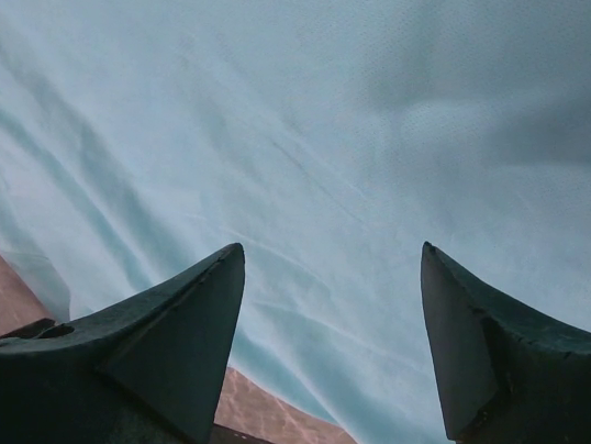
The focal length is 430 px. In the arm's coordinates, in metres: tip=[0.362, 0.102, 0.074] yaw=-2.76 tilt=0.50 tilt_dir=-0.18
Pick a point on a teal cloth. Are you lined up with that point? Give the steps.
Teal cloth: pixel (337, 81)
Where the gripper would land: (392, 170)
Gap right in the image: about -0.026 m
Gap up in the image: about 0.037 m
Image right, in the arm's axes = (cos(yaw), sin(yaw)) = (cos(-2.76), sin(-2.76)) = (-0.928, -0.372)
Image up, in the arm's axes = (-sin(yaw), cos(yaw)) = (0.372, -0.928)
Move = gap right * image right + gap up * image up = -0.026 * (-0.928, -0.372) + 0.037 * (0.372, -0.928) = (0.038, -0.025) m
New position = tip + move = (0.362, 0.102) + (0.038, -0.025) = (0.400, 0.077) m
Distance to move = sqrt(0.038^2 + (-0.025)^2) = 0.045 m
Lined up (within 0.02 m)? 0.045 >= 0.02, so no
